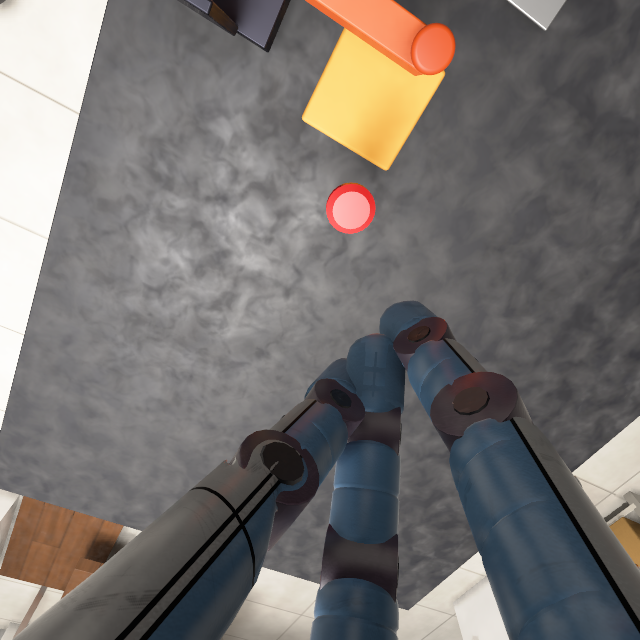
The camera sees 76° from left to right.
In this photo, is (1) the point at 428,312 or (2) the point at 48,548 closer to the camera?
(1) the point at 428,312

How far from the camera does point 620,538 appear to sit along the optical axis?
1.836m

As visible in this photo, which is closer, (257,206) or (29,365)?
(257,206)

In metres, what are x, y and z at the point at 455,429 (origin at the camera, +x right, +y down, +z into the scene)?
(0.026, 0.021, 0.078)

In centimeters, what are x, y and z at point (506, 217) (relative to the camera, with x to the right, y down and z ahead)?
(24.4, -13.4, 53.6)

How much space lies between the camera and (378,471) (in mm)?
105

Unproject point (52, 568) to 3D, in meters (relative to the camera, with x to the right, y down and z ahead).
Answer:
(-1.328, 1.233, 2.031)

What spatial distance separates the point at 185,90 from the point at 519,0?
365 millimetres

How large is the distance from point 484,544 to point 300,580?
8.358 ft

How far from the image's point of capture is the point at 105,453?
0.724 meters

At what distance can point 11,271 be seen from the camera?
52.72 inches

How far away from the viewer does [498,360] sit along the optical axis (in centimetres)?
64.4

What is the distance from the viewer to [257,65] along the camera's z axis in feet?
1.477

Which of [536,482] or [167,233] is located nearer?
[536,482]

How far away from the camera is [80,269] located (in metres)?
0.559

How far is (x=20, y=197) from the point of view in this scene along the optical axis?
122.8 centimetres

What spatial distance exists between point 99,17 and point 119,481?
3.621ft

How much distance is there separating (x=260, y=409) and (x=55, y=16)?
1119 mm

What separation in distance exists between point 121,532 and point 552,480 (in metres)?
2.390

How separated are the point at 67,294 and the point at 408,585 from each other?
0.926m

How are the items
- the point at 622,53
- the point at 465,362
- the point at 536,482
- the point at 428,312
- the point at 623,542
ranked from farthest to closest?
the point at 623,542 → the point at 622,53 → the point at 428,312 → the point at 465,362 → the point at 536,482

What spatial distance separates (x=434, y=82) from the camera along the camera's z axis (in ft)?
1.484

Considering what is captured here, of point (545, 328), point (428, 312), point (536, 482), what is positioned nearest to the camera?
point (536, 482)
